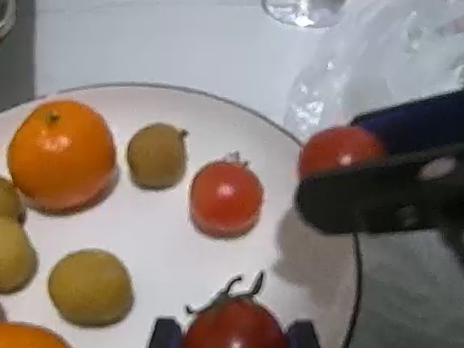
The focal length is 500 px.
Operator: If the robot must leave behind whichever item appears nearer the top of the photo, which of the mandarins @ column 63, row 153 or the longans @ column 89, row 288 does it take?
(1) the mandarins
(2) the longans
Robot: 2
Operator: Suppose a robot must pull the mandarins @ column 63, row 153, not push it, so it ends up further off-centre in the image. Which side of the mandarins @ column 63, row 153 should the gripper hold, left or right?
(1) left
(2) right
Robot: 1
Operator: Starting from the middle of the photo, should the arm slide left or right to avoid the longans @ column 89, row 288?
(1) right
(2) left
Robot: 1
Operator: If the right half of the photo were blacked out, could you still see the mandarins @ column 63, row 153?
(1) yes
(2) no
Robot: 1
